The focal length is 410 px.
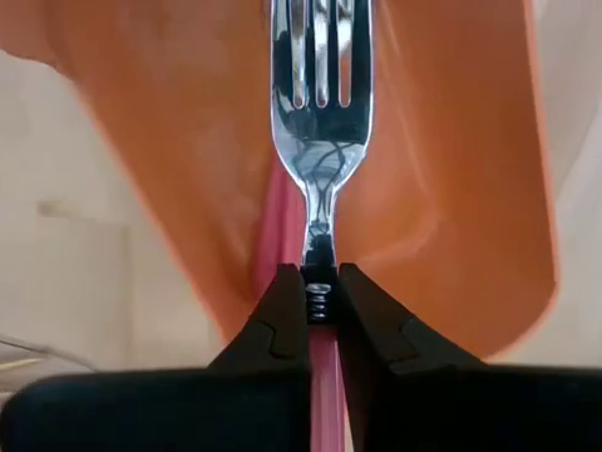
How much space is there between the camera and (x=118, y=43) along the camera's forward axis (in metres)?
0.180

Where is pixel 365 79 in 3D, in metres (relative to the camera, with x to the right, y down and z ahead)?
(0.017, -0.038, 0.108)

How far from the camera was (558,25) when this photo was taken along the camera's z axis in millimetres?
204

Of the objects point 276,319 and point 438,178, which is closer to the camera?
point 276,319

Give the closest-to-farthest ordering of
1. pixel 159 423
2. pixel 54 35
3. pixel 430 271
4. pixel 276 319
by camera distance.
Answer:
pixel 159 423 → pixel 276 319 → pixel 54 35 → pixel 430 271

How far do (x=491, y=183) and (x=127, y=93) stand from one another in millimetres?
173

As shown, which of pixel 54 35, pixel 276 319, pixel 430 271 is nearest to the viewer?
pixel 276 319

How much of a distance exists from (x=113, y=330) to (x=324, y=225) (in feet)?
0.647

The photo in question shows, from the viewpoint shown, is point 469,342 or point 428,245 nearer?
point 469,342

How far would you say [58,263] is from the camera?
223 mm

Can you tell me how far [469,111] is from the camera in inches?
7.36

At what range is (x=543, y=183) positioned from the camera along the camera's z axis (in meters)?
0.159

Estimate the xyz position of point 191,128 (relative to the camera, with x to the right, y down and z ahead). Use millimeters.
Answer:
(-54, -48, 197)

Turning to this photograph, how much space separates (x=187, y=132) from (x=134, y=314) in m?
0.119

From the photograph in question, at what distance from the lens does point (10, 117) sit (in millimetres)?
188

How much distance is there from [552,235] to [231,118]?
5.76 inches

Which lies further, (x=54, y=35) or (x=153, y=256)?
(x=153, y=256)

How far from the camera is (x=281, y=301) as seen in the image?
84 millimetres

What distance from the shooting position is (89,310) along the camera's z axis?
23.8cm

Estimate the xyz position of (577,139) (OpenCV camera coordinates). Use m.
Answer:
(0.150, -0.047, 0.231)

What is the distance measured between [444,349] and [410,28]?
0.168 meters

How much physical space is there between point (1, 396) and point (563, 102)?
0.371 m

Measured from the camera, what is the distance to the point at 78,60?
7.15 inches
